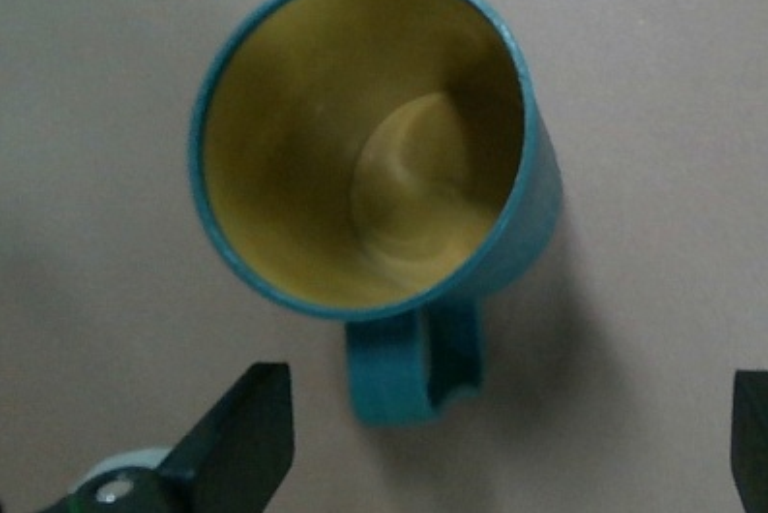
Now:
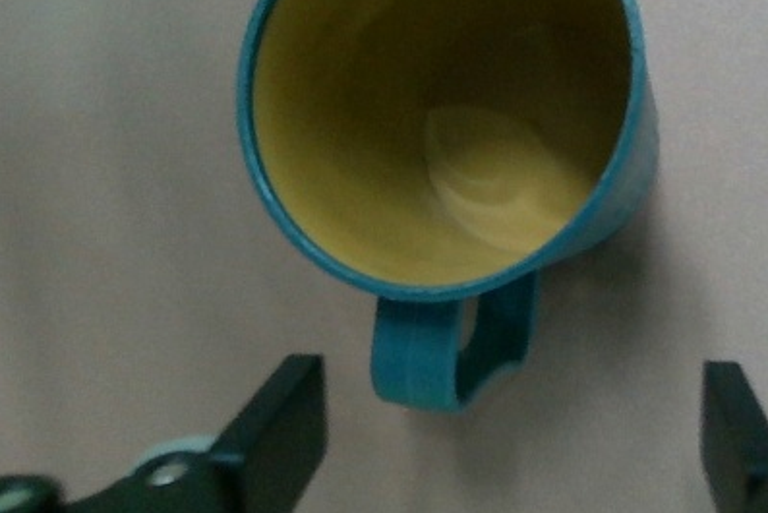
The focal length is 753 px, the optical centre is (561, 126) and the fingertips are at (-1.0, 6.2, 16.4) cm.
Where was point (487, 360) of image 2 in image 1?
[447, 381]
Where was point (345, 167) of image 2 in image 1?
[292, 237]
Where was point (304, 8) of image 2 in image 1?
[238, 101]
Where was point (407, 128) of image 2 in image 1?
[336, 202]
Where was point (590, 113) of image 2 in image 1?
[494, 160]
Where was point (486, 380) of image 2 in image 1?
[451, 398]
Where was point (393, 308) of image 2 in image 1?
[360, 333]
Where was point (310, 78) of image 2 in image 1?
[250, 163]
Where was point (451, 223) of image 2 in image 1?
[390, 281]
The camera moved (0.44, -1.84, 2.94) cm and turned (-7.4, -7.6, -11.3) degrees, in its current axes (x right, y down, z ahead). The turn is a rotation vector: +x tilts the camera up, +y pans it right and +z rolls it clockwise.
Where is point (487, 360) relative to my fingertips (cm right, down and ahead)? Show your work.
In image 1: (447, 381)
Lens distortion: small
With the camera's turn undone = (447, 381) rotated by (7.4, 7.6, 11.3) degrees = (513, 258)
Parallax in y = 258 - 360 = -102 px
Pixels from centre = 258 - 126 = 132 px
Depth = (focal length * move down - pixels from centre * move ahead) / parallax = (753 * (-1.84) - 132 * 2.94) / (-102) = (-1385.52 - 388.08) / (-102) = -1773.6 / (-102) = 17.4 cm
Right of the camera = (x - centre x) * depth / focal length = (487 - 561) * 17.4 / 753 = -1.7 cm
Down from the camera = (y - centre y) * depth / focal length = (360 - 126) * 17.4 / 753 = 5.4 cm
Offset = (right, down, depth) - fingertips = (-1.7, 5.4, 17.4) - (-1.0, 6.2, 16.4) = (-0.7, -0.8, 1.0) cm
Between the fingers? maybe
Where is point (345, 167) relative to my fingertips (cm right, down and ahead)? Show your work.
In image 1: (292, 237)
Lens distortion: small
With the camera's turn undone = (292, 237) rotated by (7.4, 7.6, 11.3) degrees = (395, 94)
Parallax in y = 94 - 167 = -73 px
Pixels from centre = 94 - 126 = -32 px
Depth = (focal length * move down - pixels from centre * move ahead) / parallax = (753 * (-1.84) - (-32) * 2.94) / (-73) = (-1385.52 - (-94.08)) / (-73) = -1291.44 / (-73) = 17.7 cm
Right of the camera = (x - centre x) * depth / focal length = (345 - 561) * 17.7 / 753 = -5.1 cm
Down from the camera = (y - centre y) * depth / focal length = (167 - 126) * 17.7 / 753 = 1.0 cm
Offset = (right, down, depth) - fingertips = (-5.1, 1.0, 17.7) - (-1.0, 6.2, 16.4) = (-4.1, -5.2, 1.3) cm
Between the fingers? no
